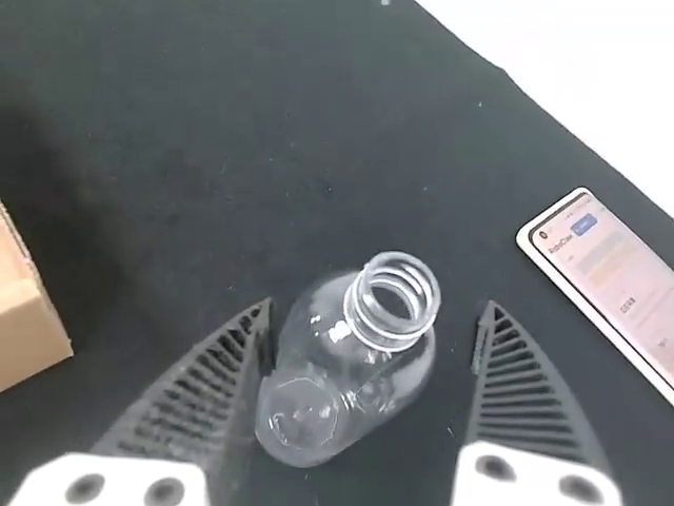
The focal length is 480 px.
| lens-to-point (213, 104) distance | 27 cm. |
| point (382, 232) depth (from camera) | 25 cm. |
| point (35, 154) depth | 23 cm. |
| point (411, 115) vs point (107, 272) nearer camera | Point (107, 272). |
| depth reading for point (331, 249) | 24 cm. |
